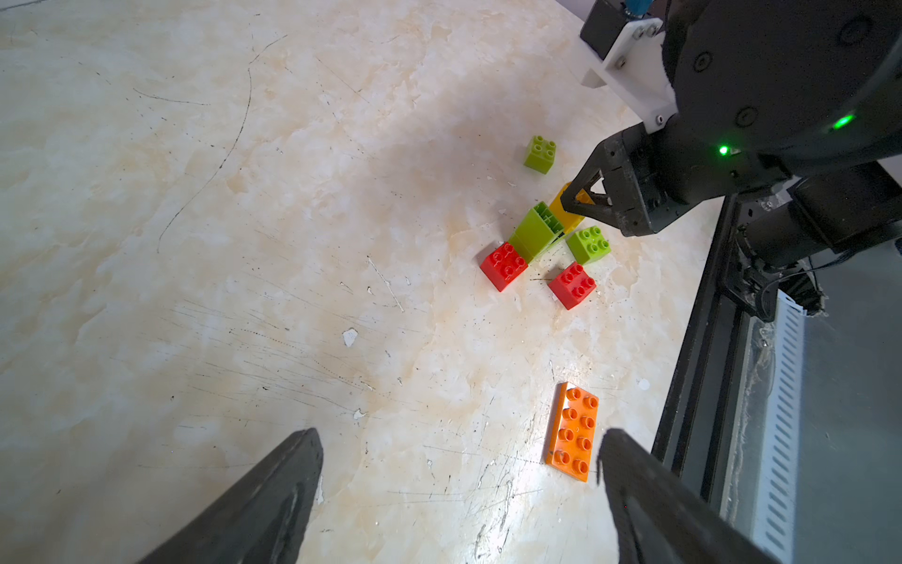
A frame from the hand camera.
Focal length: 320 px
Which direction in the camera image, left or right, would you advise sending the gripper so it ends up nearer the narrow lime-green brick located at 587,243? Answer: right
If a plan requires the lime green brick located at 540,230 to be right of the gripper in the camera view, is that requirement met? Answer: yes
